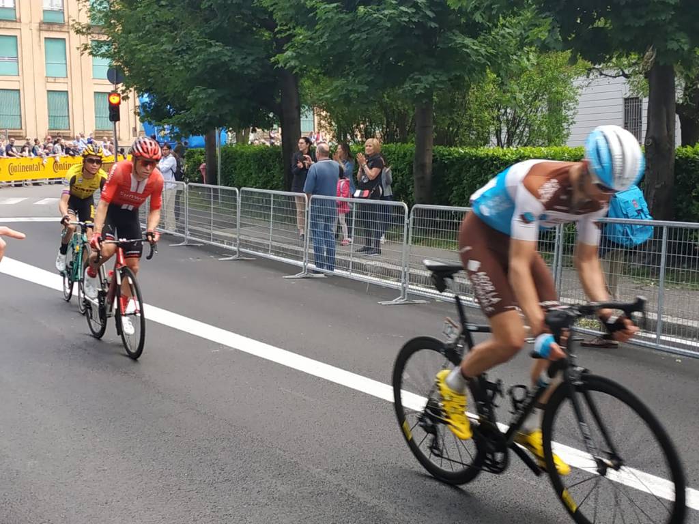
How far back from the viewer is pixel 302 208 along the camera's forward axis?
13039 mm

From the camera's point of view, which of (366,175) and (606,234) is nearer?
(606,234)

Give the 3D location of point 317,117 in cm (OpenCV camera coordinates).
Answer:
(-97, -446, 2720)

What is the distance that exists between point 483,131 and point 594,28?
10716 mm

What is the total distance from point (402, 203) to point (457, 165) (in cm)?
640

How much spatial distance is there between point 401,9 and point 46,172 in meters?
31.1

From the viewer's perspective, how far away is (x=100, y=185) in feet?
33.2

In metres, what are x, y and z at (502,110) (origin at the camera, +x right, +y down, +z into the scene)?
(3.88, -3.86, 22.50)

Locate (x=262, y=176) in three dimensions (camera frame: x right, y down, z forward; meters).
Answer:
(-2.56, -2.52, 26.05)

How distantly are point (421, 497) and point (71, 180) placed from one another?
6.55 metres

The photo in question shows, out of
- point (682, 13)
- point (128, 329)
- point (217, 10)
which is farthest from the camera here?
point (217, 10)

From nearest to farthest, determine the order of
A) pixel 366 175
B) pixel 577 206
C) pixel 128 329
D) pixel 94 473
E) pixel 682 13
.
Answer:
pixel 577 206
pixel 94 473
pixel 128 329
pixel 682 13
pixel 366 175

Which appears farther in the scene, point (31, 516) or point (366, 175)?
point (366, 175)

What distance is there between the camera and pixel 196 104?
63.4 feet

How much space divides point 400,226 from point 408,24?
464cm

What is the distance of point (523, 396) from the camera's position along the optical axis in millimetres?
4141

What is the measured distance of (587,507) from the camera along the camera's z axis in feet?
12.8

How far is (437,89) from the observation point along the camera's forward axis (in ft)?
47.5

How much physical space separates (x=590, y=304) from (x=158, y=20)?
60.7 ft

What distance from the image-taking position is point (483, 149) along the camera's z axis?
1723cm

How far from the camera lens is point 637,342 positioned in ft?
27.7

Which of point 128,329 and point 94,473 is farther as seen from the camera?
point 128,329

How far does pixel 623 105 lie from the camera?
3038 cm
